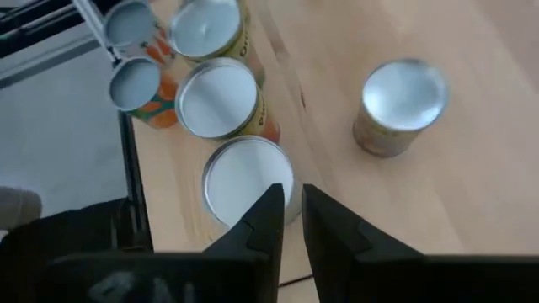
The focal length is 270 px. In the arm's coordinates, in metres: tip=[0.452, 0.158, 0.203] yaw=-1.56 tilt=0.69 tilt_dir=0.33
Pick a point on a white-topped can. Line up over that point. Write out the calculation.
White-topped can: at (248, 165)
Spot straight below the gripper: (327, 219)
Offset right in the image ~ -0.047 m
Offset up in the image ~ 0.033 m
Image right, in the arm's axes = (cos(yaw), sin(yaw)) = (cos(-1.56), sin(-1.56)) = (0.011, -1.000)
Image up, in the arm's axes = (-sin(yaw), cos(yaw)) = (1.000, 0.011)
Move = offset right * image right + offset up * image up = -0.047 * (0.011, -1.000) + 0.033 * (1.000, 0.011) = (0.032, 0.047) m
Goal = tip + move = (0.452, 0.158) + (0.032, 0.047) = (0.484, 0.205) m
Distance to move = sqrt(0.032**2 + 0.047**2) = 0.057 m
Lined up already (within 0.02 m)? 0.057 >= 0.02, so no
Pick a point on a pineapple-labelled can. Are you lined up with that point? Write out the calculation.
Pineapple-labelled can: at (143, 88)
Spot straight below the gripper: (327, 219)
Offset right in the image ~ -0.175 m
Offset up in the image ~ 0.129 m
Image right, in the arm's axes = (cos(yaw), sin(yaw)) = (cos(-1.56), sin(-1.56)) = (0.011, -1.000)
Image up, in the arm's axes = (-sin(yaw), cos(yaw)) = (1.000, 0.011)
Move = offset right * image right + offset up * image up = -0.175 * (0.011, -1.000) + 0.129 * (1.000, 0.011) = (0.127, 0.176) m
Goal = tip + move = (0.452, 0.158) + (0.127, 0.176) = (0.579, 0.334) m
Distance to move = sqrt(0.127**2 + 0.176**2) = 0.217 m
Lined up (within 0.02 m)? 0.217 >= 0.02, so no
